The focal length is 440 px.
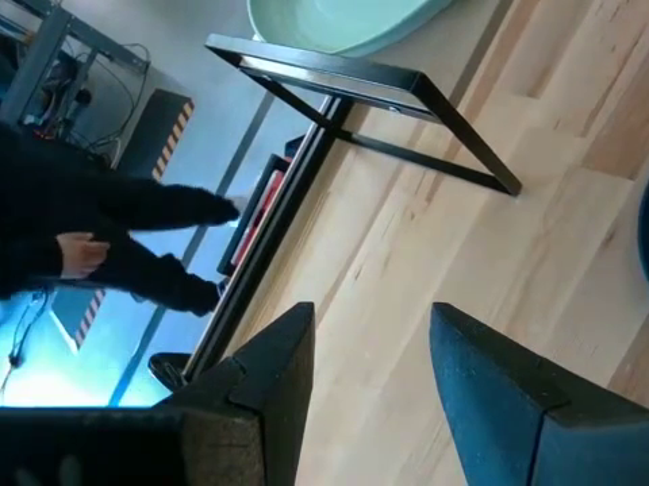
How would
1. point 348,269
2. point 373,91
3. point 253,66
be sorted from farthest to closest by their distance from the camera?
point 348,269, point 253,66, point 373,91

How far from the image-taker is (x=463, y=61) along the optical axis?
231 mm

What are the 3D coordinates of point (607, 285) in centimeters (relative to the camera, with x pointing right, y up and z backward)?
(19.2, -2.9, -28.9)

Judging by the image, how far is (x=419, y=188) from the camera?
399 millimetres

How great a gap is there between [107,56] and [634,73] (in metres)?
3.21

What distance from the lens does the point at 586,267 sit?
30.0cm

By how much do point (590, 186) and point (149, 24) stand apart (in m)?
3.40

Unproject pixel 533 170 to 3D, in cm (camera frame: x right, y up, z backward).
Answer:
(16.5, 5.7, -34.0)

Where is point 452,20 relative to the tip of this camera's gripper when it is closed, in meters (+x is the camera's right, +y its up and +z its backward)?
(0.057, 0.144, -0.131)

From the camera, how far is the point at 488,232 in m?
0.35

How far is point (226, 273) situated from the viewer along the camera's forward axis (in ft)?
3.79

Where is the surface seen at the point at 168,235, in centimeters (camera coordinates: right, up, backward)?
(-78.5, 3.7, -222.5)

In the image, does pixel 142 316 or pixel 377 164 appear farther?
pixel 142 316

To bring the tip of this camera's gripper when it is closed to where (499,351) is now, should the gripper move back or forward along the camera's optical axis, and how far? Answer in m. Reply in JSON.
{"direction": "back", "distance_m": 0.033}

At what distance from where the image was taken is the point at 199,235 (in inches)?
81.47

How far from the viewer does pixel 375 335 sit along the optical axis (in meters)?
0.39

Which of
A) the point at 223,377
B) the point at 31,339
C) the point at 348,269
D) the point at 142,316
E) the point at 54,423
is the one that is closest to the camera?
the point at 54,423

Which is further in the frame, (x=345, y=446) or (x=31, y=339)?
(x=31, y=339)

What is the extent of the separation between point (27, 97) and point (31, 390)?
1.74 meters

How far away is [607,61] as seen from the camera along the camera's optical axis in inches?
12.91

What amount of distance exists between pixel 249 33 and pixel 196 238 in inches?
43.28

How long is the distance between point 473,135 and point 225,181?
6.210 feet

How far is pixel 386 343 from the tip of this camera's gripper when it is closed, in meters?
0.28

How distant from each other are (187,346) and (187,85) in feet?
4.86

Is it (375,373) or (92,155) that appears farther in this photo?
(92,155)

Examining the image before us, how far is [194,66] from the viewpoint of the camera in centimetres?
253.1

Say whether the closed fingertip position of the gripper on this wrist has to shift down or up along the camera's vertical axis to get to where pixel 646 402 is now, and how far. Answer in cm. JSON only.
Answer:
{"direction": "down", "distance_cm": 7.9}
